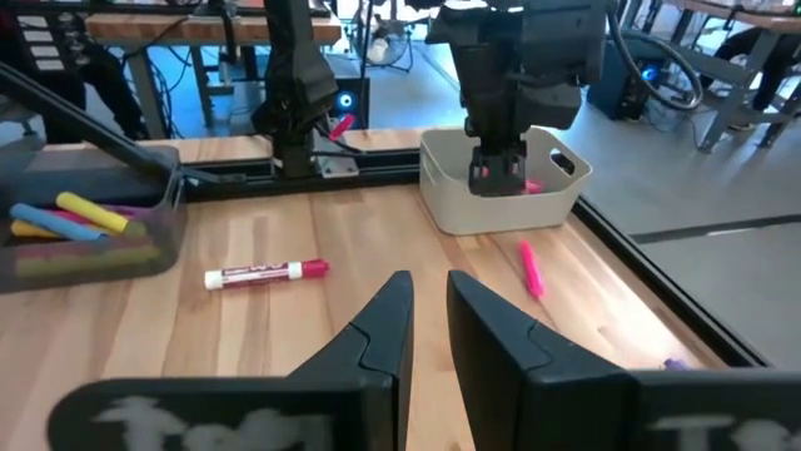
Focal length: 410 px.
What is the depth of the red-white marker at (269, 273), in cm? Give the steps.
Physical size ≈ 12.1 cm
Edge pixels: (204, 280), (328, 268)
Apparent size = √((328 − 204)² + (280 − 268)²) = 125 px
Depth = focal length × physical size ÷ apparent size = 410 × 12.1 ÷ 125 = 39.7 cm
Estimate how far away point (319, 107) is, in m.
0.492
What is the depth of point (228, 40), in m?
1.307
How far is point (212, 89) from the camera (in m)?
2.504
